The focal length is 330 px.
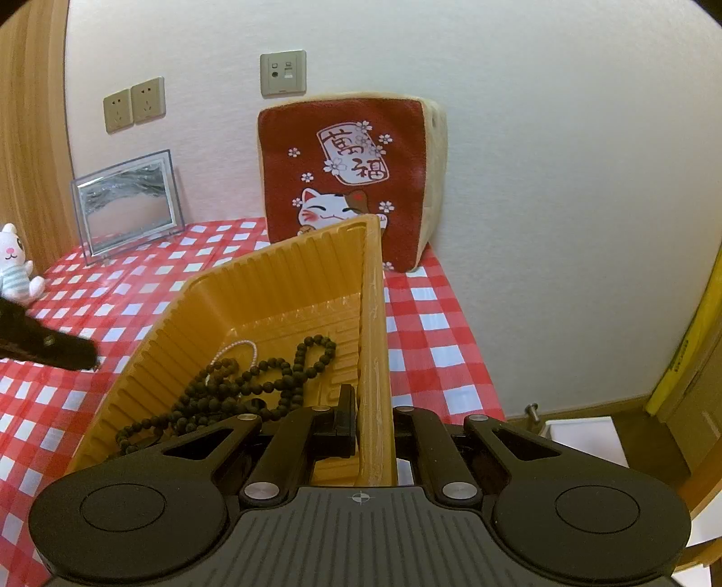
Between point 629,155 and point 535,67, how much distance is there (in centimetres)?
31.6

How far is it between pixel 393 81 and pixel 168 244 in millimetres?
506

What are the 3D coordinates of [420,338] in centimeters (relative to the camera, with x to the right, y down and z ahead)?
(5.7, 2.5, 32.0)

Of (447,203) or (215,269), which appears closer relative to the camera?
(215,269)

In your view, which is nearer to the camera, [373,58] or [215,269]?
[215,269]

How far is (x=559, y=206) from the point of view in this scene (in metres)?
0.62

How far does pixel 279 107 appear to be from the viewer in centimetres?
36.4

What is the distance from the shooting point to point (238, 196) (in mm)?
611

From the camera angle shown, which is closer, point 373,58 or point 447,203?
point 373,58

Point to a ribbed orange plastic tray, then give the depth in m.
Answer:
(271, 279), 0.280 m

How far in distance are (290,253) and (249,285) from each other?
50 millimetres

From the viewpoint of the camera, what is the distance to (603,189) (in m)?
0.59

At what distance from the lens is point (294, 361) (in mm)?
228

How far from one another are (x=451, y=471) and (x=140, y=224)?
0.67 m

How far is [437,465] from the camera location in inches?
2.59

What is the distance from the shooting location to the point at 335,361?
22.3 centimetres

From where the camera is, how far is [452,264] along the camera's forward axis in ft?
2.31

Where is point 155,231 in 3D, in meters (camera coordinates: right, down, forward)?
(-0.392, -0.155, 0.544)
